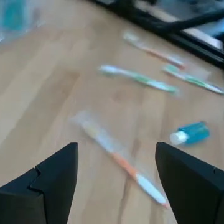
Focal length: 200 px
### the depth at the point at column 151, row 127?
Around 394 mm.

### farther from camera: the point at column 188, row 176 than the orange-white toothbrush at column 128, row 169?
no

### The point at column 197, row 104 and the point at column 109, row 96: which is further from the camera?
I'd go with the point at column 197, row 104.

### What's the length of the vector from the orange-white toothbrush at column 128, row 169 to the point at column 151, row 127?
105 mm or so.

### Does the camera see the point at column 47, row 150 at a greater distance than the point at column 223, row 53?
no

### Check whether the distance from the camera to the point at column 68, row 151 exceeds 39 mm.
yes

